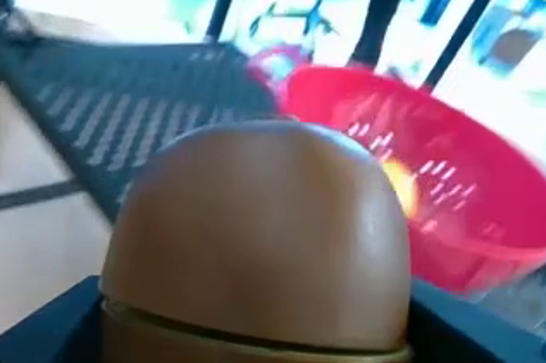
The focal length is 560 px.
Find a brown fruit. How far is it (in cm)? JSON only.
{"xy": [260, 293], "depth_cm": 7.4}
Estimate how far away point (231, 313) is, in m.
0.074
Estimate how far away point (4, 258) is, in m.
0.407
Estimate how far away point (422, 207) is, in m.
0.327
